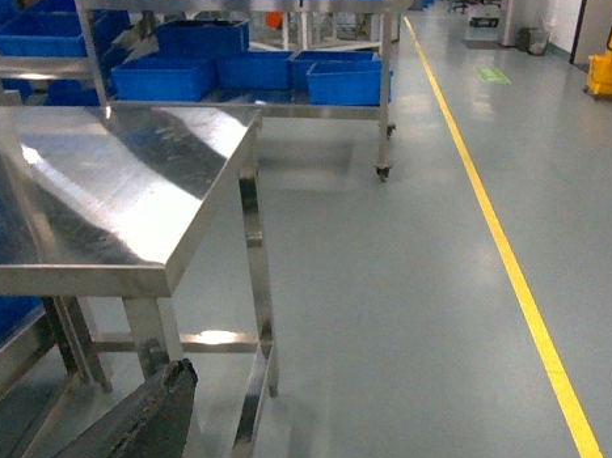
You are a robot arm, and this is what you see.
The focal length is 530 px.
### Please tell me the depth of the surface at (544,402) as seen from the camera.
Its depth is about 136.7 cm.

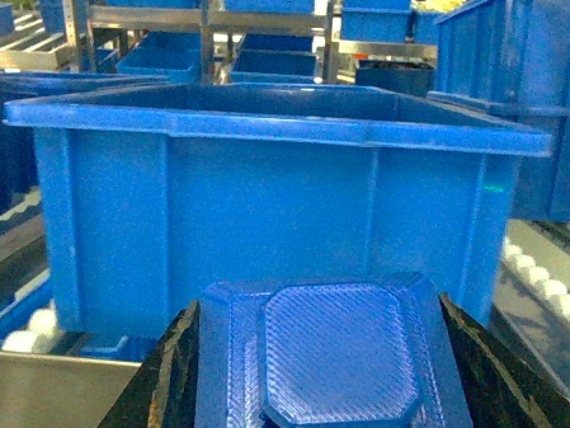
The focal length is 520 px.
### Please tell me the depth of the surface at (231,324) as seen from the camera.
Its depth is about 7.9 cm.

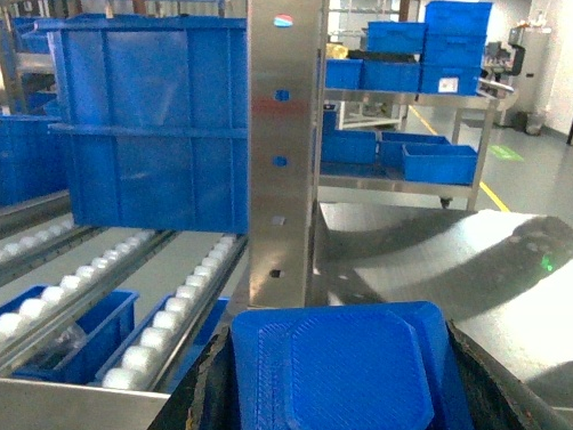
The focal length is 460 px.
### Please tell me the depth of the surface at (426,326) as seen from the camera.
Its depth is about 8.5 cm.

